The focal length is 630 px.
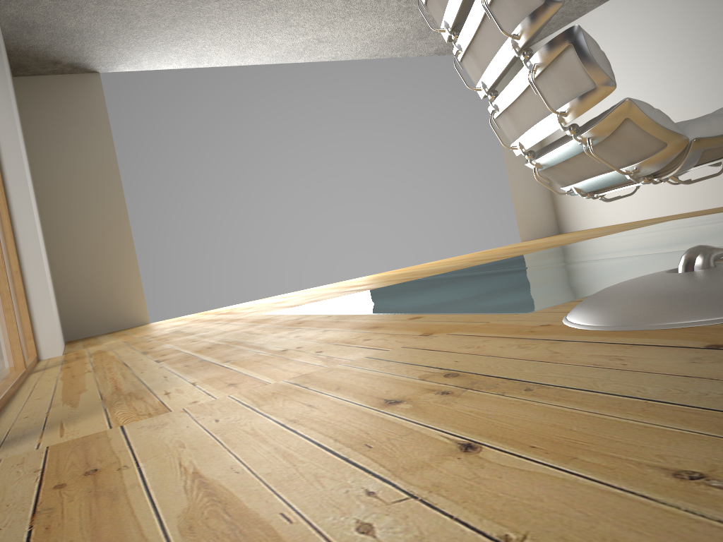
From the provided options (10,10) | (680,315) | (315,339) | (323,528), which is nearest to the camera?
(323,528)

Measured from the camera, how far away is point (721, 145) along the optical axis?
3.29 ft

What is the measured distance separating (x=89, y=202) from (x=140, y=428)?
5.24m

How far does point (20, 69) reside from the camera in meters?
5.54

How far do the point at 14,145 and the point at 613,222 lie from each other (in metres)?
6.23

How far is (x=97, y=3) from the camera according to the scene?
463 centimetres

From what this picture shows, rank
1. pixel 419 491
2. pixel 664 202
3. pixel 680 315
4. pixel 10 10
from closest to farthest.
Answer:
pixel 419 491, pixel 680 315, pixel 10 10, pixel 664 202

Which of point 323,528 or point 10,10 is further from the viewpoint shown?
point 10,10

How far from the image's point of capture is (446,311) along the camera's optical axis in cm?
198

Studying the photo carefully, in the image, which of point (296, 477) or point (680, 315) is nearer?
point (296, 477)

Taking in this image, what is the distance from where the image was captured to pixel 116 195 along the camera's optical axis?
5.95 metres

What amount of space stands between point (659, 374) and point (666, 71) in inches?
259

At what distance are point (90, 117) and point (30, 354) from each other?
10.3 feet

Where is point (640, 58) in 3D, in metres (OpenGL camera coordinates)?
(2.97, 2.06, -6.68)

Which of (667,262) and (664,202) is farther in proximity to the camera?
(664,202)

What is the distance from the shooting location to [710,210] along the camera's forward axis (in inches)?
228

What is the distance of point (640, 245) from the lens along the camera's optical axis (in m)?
3.12

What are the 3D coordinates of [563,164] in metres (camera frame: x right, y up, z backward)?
(0.43, 0.19, -1.33)

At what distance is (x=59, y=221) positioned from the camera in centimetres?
573

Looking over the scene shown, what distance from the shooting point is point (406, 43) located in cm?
695

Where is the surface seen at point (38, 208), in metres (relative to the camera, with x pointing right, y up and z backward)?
(-2.80, 0.38, -5.43)

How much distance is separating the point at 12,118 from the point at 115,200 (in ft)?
7.29

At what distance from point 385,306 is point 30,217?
2.41 m
